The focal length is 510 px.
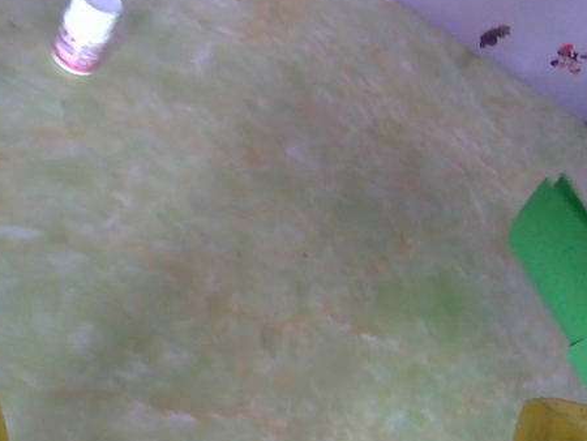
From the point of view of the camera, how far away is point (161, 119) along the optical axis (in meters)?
0.333

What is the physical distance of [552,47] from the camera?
0.759 m

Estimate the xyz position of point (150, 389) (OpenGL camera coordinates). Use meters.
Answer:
(-0.071, -0.084, -0.249)

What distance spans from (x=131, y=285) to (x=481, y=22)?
631 millimetres

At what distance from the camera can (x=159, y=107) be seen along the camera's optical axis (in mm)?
337

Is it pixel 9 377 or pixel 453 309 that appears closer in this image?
pixel 9 377

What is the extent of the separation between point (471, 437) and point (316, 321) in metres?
0.149

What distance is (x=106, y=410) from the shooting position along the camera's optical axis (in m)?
0.233

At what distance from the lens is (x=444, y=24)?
2.307 feet

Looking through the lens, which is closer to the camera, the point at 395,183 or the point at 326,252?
the point at 326,252

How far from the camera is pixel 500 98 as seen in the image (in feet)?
2.306

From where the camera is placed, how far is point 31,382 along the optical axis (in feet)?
0.717

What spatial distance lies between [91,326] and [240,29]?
0.288m

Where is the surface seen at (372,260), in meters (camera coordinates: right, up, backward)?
(0.059, -0.030, -0.397)

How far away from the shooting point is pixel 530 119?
73.2 centimetres

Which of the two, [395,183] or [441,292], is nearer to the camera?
[441,292]

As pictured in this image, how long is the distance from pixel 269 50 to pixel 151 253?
235mm
